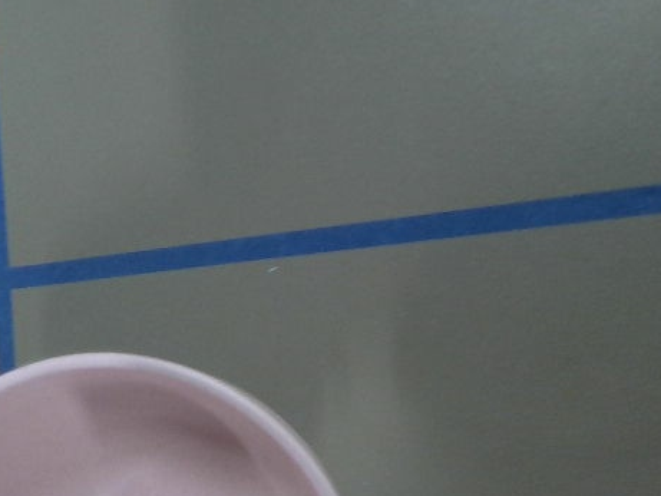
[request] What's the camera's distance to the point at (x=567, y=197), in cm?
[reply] 24.3
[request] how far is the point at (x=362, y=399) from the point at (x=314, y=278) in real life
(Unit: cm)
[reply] 5.1
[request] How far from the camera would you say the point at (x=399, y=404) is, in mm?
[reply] 255
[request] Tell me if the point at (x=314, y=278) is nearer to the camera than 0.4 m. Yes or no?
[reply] yes
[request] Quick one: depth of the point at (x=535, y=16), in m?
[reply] 0.249
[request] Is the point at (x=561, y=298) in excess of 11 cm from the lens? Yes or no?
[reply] yes
